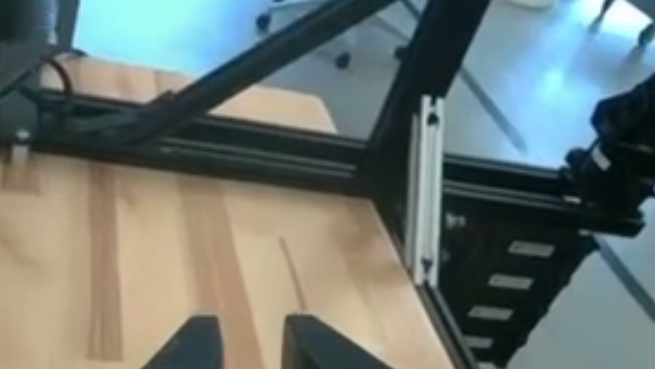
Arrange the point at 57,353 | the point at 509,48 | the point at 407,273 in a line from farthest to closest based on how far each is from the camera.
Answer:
the point at 509,48 > the point at 407,273 > the point at 57,353

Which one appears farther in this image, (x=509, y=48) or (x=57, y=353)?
(x=509, y=48)

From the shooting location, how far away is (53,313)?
45.1cm

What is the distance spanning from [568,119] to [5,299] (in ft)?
10.782

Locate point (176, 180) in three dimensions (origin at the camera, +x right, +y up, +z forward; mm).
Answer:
(-125, 3, 619)

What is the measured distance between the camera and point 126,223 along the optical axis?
0.551 m

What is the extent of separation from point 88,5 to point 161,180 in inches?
97.33

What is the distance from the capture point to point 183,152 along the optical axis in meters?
0.625

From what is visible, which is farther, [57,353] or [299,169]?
[299,169]

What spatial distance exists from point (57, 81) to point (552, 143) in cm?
279.8

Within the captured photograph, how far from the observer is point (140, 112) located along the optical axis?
24.00 inches

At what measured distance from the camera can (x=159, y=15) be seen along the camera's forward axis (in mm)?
2982

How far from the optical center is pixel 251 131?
684mm

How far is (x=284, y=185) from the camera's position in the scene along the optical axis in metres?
0.667

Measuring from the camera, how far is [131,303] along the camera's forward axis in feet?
1.587

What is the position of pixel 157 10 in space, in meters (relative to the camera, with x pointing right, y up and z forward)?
(-0.684, 0.696, 3.020)

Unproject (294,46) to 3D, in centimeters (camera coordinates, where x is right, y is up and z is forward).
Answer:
(-2.8, 10.6, 59.8)

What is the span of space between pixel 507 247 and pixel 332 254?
0.721ft

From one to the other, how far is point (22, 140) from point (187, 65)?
2.186m

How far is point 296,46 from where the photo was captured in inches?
23.59

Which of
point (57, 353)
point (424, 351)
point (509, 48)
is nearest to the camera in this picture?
point (57, 353)

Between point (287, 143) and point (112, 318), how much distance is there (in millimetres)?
273
